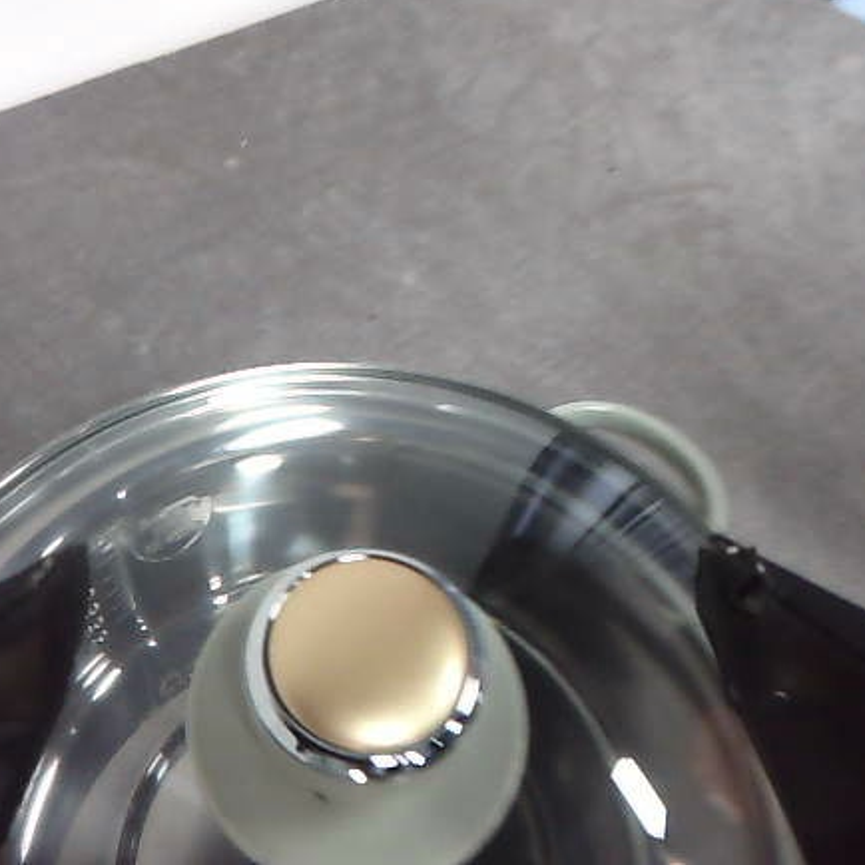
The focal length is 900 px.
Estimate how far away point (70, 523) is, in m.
0.25
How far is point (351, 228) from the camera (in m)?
0.55
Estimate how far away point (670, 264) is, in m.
0.55
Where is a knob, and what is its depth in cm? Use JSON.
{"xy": [365, 654], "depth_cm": 17.6}
